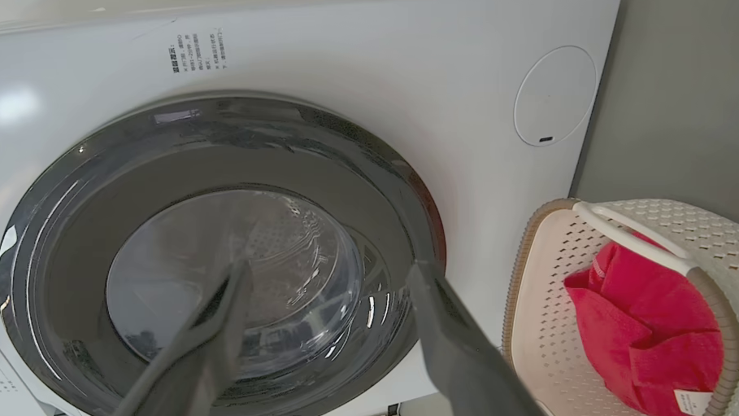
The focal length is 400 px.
Could you estimate how far the point at column 306, row 397 is from the camera in inches?
22.3
Does the gap between the lens and the point at column 103, row 110 exceed 20 inches? True or false?
false
How much distance separates the camera from the point at column 142, row 122 in inches?
12.5
